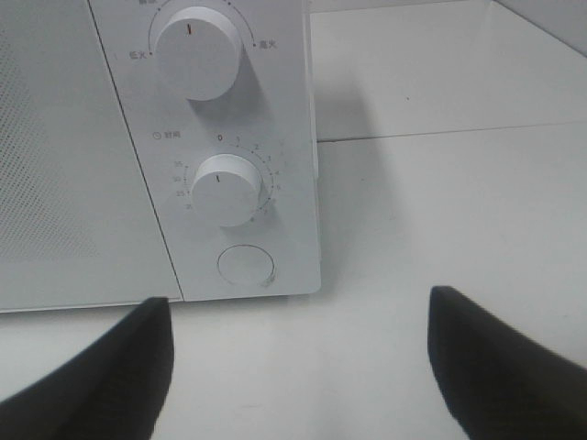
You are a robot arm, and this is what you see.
Work out how far point (x=330, y=53) is from the camera's viewpoint. Answer in cm. Round it.
Answer:
76
Work out how far point (x=358, y=391) is from the camera's viewpoint. Answer in cm. Round it.
Answer:
26
Work out how far point (x=135, y=262) is from the camera's viewpoint. Answer in cm. Round it.
Answer:
29
Work out how far point (x=94, y=292) is from the camera's viewpoint. Answer in cm. Round it.
Answer:
31
Work out how far point (x=285, y=192) is from the camera's viewpoint. Answer in cm. Round it.
Answer:
26
Work out how far point (x=94, y=266) is from the camera's viewpoint. Answer in cm. Round it.
Answer:
29
How far does point (x=155, y=246) lie from the point of view of this shot in cm? Round it.
Answer:
28
